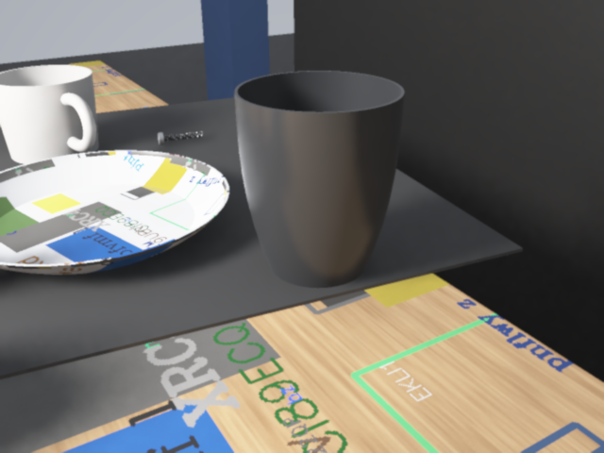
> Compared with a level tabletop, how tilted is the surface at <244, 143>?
Roughly 87°
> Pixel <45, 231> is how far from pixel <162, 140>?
Roughly 18.9 centimetres
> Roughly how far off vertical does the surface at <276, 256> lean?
Roughly 16°
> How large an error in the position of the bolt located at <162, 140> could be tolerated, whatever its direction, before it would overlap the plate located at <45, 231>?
Roughly 7.7 centimetres
